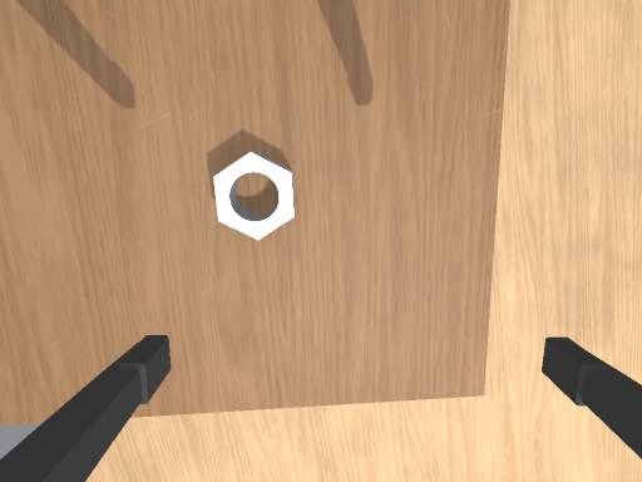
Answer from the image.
Measured in the wrist cam image, the nut's vertical distance from the end effector's aim line is 23 millimetres up.
Horizontally, the nut is offset from the gripper to the left.
To bring the jaws onto pixel <566, 160> vertically in the wrist view, the gripper should travel 46 millimetres up.
Aligning the TCP with pixel <314, 112> requires a shift to the left.
The lateral correction needed for pixel <472, 206> is to the right.
From the wrist cam's viewpoint, getting the tool on pixel <314, 112> means going up.
The horizontal offset in the image from the tool tip to pixel <566, 160> is 129 millimetres right.
Only counting the approach direction, the nut is forward of the fingertip plane by 111 millimetres.
